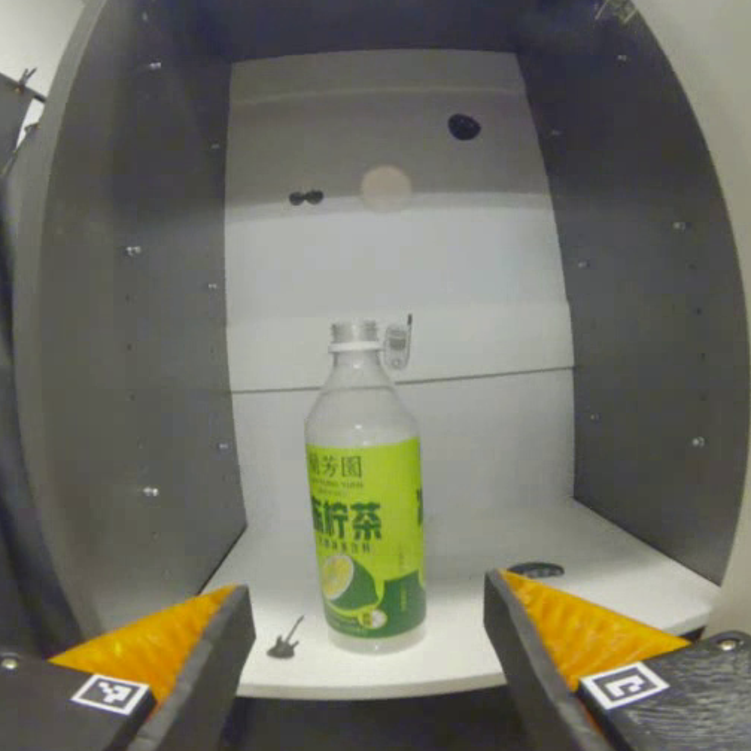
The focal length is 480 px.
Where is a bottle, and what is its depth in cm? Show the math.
Pixel: (361, 428)
Opposite edges: (310, 490), (420, 484)
Span in pixels = √((420 - 310)² + (490 - 484)²) = 110 px
Actual span ≈ 6.1 cm
Depth = focal length · actual span / span in pixels = 480 · 6.1 / 110 = 26.6 cm
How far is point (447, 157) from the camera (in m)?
0.512
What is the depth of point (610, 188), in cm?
35.9
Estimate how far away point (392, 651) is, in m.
0.232
